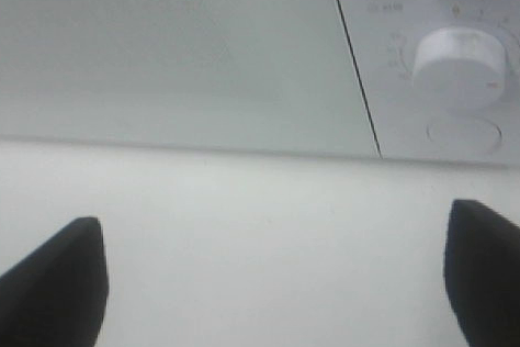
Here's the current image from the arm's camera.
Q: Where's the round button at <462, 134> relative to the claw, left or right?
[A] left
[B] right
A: B
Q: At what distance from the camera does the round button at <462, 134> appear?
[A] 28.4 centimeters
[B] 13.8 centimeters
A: A
